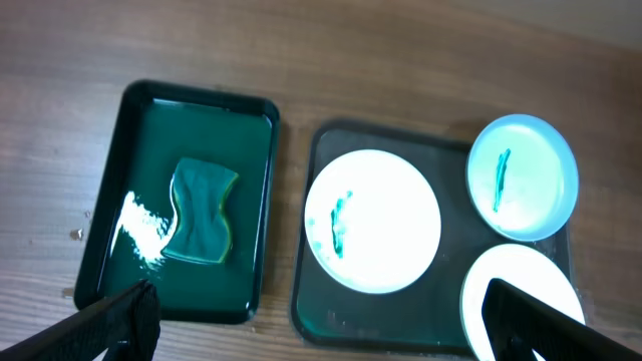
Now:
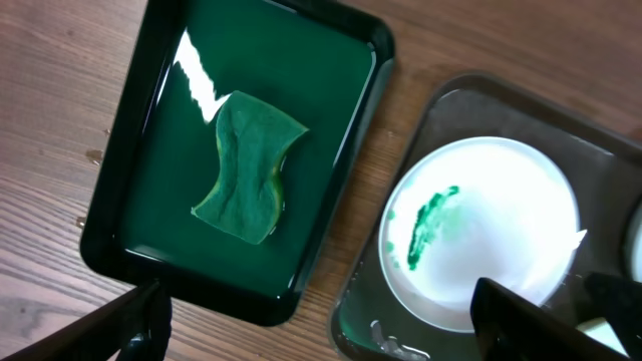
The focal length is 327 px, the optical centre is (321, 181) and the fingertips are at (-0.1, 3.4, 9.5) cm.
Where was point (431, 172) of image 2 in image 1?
[328, 183]
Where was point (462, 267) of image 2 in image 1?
[372, 244]
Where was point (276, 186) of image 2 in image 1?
[224, 216]
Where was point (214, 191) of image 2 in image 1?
[178, 230]
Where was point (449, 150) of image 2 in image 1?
[334, 165]
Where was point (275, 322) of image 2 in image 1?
[245, 318]
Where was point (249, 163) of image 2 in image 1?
[200, 203]
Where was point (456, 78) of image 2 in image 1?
[325, 124]
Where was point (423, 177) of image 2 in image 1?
[324, 188]
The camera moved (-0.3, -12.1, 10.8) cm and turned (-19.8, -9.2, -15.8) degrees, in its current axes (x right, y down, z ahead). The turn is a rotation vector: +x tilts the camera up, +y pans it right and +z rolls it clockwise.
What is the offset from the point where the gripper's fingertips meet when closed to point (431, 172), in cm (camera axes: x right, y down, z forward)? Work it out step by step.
Same point in image 1: (328, 183)
Lens distortion: small
With the camera's turn undone = (328, 183) rotated by (19.8, 9.2, 15.8) degrees = (399, 76)
Shift in y = 76 - 172 = -96 px
Pixels from centre = 76 - 181 = -105 px
Depth = (focal length * move down - pixels from centre * move ahead) / shift = (327 * (-12.1) - (-105) * 10.8) / (-96) = (-3956.7 - (-1134)) / (-96) = -2822.7 / (-96) = 29.4 cm
Right of the camera = (x - centre x) * depth / focal length = (431 - 321) * 29.4 / 327 = 9.9 cm
Down from the camera = (y - centre y) * depth / focal length = (172 - 181) * 29.4 / 327 = -0.8 cm
From the fingertips = (right, down, depth) - fingertips = (9.9, -0.8, 29.4) - (-0.1, 3.4, 9.5) = (10.0, -4.2, 19.9) cm
Would the fingertips close on that exact spot? no
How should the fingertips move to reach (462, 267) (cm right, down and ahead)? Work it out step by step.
Same point in image 1: (372, 244)
Lens distortion: small
With the camera's turn undone = (372, 244) rotated by (19.8, 9.2, 15.8) degrees = (422, 151)
Shift in y = 151 - 267 = -116 px
Pixels from centre = 151 - 181 = -30 px
Depth = (focal length * move down - pixels from centre * move ahead) / shift = (327 * (-12.1) - (-30) * 10.8) / (-116) = (-3956.7 - (-324)) / (-116) = -3632.7 / (-116) = 31.3 cm
Right of the camera ~ 13.7 cm
Down from the camera ~ 8.3 cm
From the fingertips = (right, down, depth) - fingertips = (13.7, 8.3, 31.3) - (-0.1, 3.4, 9.5) = (13.8, 4.9, 21.8) cm
Would the fingertips close on that exact spot? no
